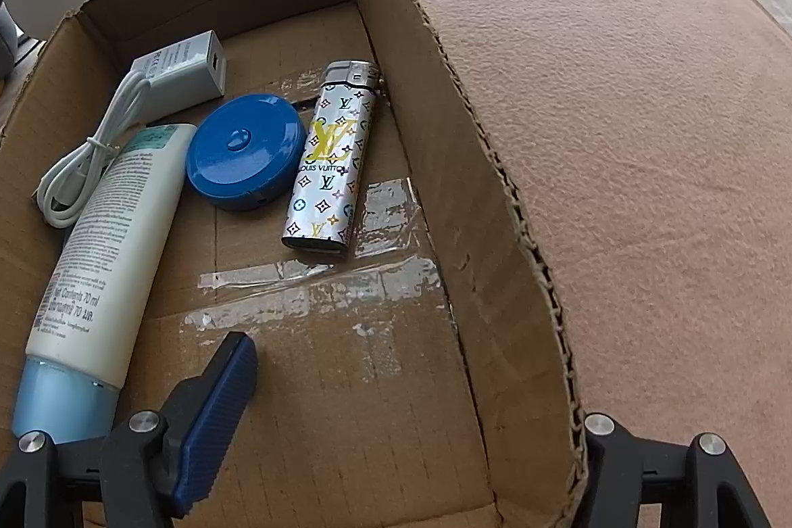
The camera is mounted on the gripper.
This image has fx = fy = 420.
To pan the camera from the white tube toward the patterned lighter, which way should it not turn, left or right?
left

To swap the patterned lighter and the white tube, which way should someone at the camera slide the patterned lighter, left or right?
left

